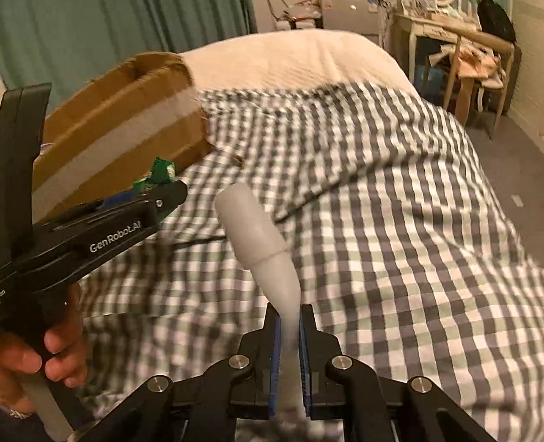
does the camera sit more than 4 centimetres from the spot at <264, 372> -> Yes
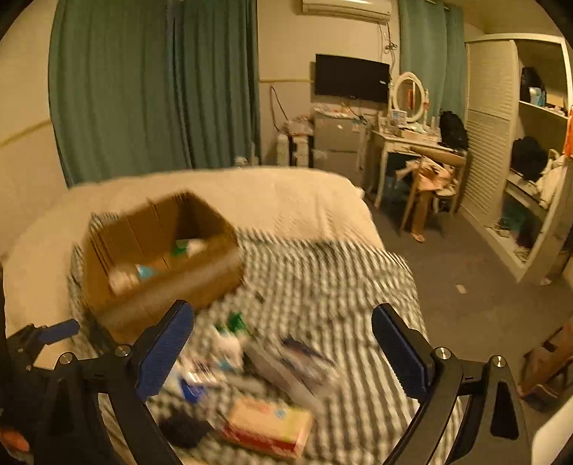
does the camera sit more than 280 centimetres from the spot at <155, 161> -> No
